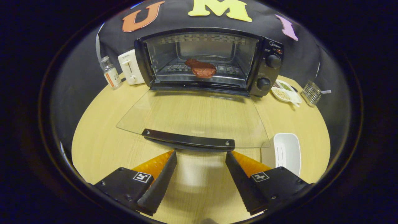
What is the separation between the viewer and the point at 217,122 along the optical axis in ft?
0.669

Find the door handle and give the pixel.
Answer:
(188,139)

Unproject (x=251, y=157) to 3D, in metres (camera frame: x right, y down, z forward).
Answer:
(0.087, 0.088, 0.143)

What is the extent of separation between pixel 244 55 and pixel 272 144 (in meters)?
0.274

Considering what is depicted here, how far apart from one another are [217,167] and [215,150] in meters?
0.038

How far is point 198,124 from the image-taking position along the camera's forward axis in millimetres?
200

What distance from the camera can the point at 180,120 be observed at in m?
0.208

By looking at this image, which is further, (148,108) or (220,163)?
(148,108)

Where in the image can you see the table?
(102, 139)

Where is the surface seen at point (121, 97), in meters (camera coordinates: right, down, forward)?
(-0.303, -0.071, 0.282)

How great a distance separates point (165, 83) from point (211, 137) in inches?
7.72

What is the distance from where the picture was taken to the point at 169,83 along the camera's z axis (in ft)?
0.817

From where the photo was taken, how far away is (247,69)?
0.705ft

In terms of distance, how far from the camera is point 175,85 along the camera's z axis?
0.826 ft

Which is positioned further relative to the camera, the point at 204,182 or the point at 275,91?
the point at 275,91

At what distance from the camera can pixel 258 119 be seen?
0.207 metres

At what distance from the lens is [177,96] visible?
0.270 metres

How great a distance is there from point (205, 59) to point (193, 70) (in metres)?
0.199

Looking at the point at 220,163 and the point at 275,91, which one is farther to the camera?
the point at 275,91
